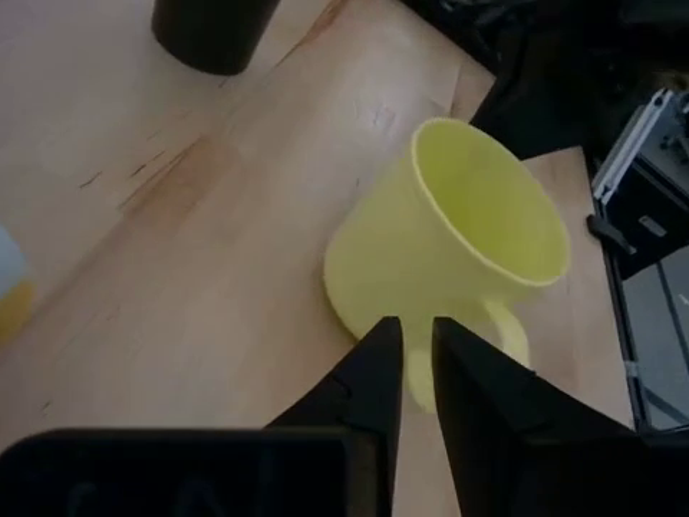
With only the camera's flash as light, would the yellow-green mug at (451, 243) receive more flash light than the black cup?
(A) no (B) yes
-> (B) yes
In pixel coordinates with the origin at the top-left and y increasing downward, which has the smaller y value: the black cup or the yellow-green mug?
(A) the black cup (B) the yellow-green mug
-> (A) the black cup
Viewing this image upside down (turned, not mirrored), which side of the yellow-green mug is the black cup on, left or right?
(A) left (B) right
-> (B) right
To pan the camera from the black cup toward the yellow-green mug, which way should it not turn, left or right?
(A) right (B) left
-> (B) left
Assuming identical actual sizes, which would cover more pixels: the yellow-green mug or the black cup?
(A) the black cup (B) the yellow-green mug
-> (B) the yellow-green mug
